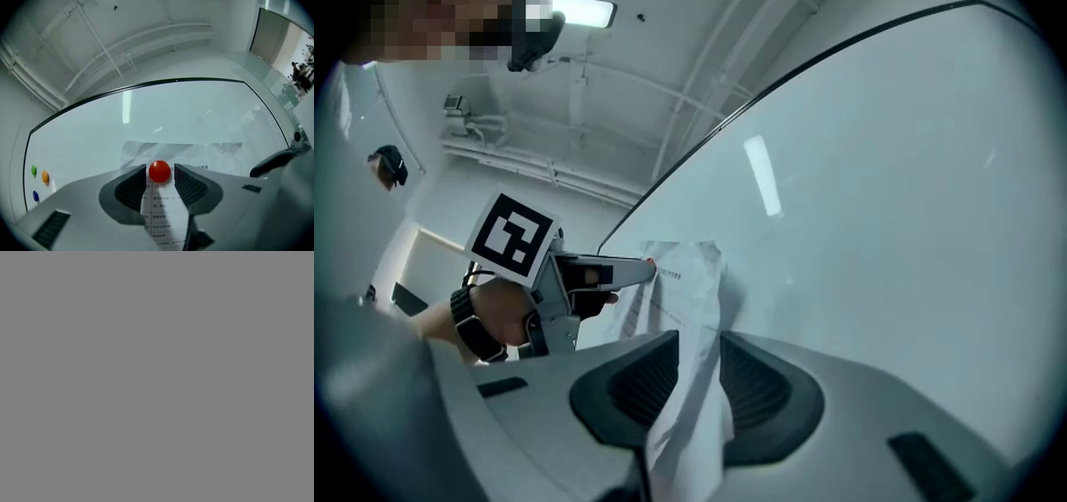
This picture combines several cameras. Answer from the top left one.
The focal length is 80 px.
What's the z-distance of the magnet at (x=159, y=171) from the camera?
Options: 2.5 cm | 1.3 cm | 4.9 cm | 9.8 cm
9.8 cm
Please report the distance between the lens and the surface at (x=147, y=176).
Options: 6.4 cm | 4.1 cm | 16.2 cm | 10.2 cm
10.2 cm
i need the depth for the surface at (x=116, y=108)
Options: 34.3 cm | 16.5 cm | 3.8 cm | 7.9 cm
16.5 cm
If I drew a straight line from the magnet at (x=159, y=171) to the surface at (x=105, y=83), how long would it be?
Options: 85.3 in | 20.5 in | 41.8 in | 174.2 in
85.3 in
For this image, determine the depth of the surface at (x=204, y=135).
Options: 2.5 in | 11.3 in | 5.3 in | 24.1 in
5.3 in
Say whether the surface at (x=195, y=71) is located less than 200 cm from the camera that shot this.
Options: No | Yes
Yes
